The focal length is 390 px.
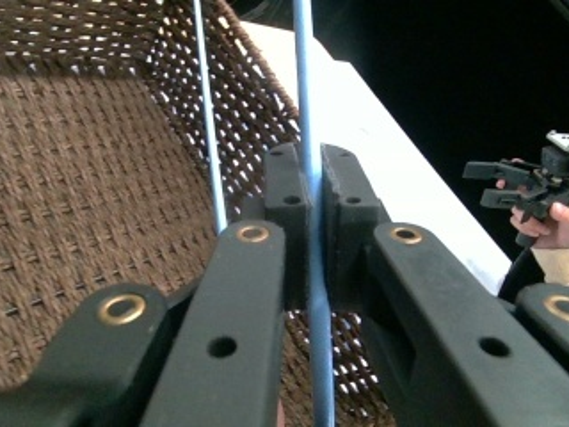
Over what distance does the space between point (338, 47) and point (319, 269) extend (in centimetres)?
157.6

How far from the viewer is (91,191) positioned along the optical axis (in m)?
0.272

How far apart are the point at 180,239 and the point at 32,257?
0.098 meters

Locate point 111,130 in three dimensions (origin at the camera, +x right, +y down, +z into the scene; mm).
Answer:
(-141, -67, 312)

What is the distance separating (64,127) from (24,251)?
0.108 m

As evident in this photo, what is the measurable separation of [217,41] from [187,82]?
0.163ft

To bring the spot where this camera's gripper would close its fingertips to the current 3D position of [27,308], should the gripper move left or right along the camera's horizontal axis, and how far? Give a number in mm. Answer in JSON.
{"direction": "left", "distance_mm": 146}

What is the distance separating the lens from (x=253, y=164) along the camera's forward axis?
0.310 m

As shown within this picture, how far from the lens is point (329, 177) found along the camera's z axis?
9.8 cm

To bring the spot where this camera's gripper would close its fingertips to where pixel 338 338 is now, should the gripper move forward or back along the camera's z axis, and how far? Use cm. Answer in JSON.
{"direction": "forward", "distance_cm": 17.8}

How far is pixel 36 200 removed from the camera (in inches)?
9.68

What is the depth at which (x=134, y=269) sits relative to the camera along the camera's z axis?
0.853ft

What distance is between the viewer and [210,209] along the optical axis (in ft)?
1.091

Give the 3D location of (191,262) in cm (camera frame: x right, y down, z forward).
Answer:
(-7.0, 3.7, 28.9)

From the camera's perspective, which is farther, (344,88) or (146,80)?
(344,88)

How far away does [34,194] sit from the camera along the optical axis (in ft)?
0.809

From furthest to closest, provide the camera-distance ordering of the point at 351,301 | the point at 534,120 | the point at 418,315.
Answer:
the point at 534,120 > the point at 351,301 > the point at 418,315

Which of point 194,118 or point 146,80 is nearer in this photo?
point 194,118

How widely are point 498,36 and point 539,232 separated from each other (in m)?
0.908

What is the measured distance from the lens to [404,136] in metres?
0.750

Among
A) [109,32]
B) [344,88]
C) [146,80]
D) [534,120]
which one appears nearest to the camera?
[109,32]

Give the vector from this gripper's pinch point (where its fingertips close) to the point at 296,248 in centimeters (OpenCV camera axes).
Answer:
(-0.2, 1.3, -1.7)

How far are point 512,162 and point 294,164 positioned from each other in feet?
1.894

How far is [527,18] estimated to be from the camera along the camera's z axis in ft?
3.671

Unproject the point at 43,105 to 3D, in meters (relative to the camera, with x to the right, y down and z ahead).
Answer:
(-0.181, -0.081, 0.287)

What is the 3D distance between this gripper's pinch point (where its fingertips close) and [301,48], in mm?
42
